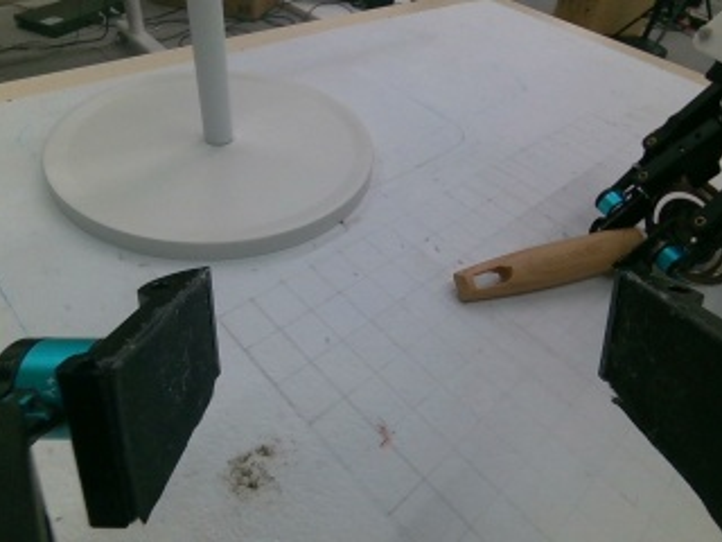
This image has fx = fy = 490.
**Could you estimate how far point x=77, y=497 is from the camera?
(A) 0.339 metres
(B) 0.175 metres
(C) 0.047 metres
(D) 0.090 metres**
(B) 0.175 metres

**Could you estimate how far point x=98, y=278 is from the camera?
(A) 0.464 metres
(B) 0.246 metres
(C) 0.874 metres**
(B) 0.246 metres

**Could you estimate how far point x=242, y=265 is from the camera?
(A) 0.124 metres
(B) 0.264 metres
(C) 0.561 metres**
(B) 0.264 metres

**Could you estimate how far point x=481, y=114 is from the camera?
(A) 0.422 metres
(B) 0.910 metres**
(A) 0.422 metres

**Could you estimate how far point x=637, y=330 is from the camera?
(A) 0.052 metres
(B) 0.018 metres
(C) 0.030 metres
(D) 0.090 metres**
(D) 0.090 metres

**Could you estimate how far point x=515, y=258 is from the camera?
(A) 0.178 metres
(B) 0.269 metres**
(B) 0.269 metres

